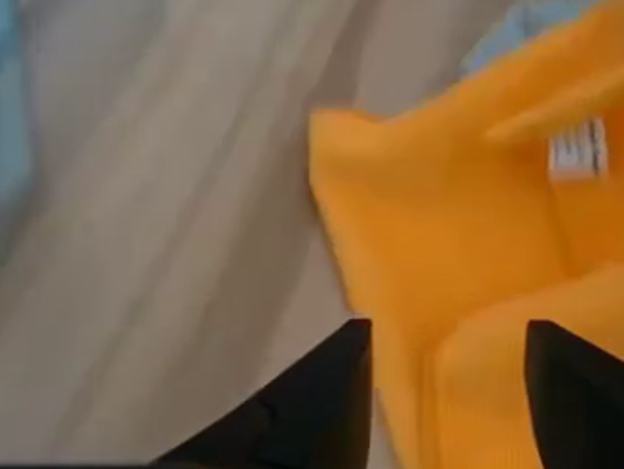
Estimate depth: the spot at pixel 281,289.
~9.9 in.
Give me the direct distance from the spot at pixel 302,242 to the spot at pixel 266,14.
~5.4 in.
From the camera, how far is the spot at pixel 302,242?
~10.4 in.
